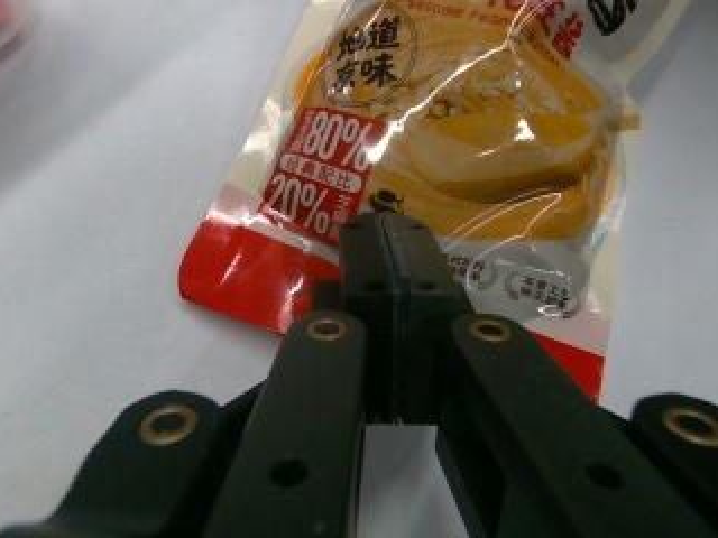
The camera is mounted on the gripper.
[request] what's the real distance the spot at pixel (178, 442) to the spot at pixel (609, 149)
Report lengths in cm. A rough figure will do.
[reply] 12
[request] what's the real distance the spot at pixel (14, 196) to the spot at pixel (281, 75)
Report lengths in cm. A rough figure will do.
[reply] 8
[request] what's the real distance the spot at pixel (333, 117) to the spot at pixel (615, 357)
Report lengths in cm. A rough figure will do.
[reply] 9
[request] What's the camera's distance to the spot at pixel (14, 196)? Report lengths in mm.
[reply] 117
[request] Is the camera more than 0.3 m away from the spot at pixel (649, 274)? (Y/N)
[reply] N.
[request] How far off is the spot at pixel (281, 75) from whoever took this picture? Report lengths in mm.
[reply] 137
